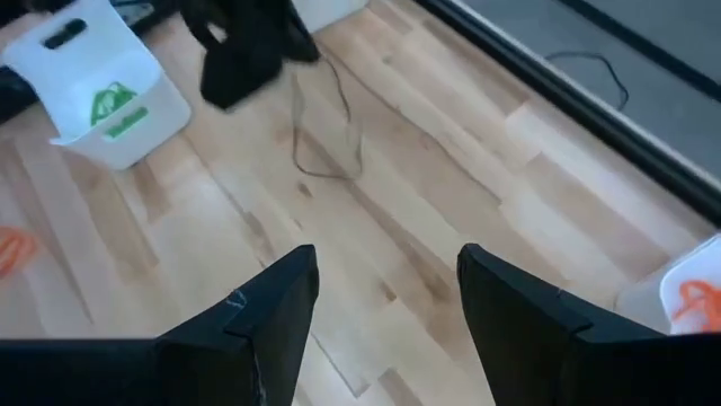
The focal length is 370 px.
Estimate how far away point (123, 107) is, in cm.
38.6
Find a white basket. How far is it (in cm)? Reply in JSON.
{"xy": [124, 111], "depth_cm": 38.9}
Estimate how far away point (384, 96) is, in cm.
44.4
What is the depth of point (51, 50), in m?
0.469
